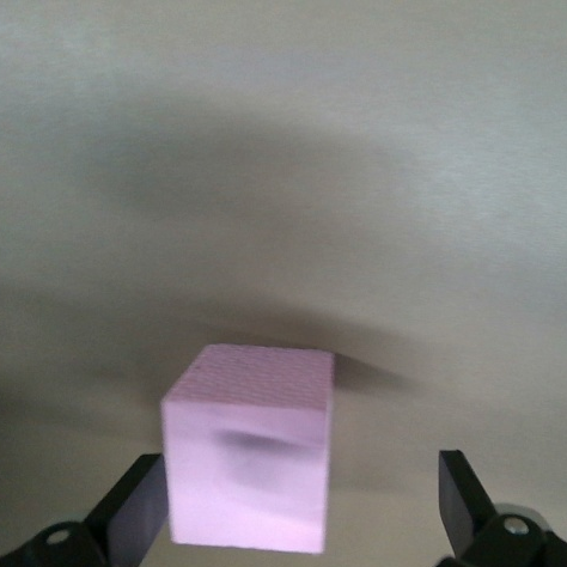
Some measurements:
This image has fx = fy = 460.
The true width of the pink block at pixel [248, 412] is 60 mm.
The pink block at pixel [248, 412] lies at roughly 165 mm from the camera.
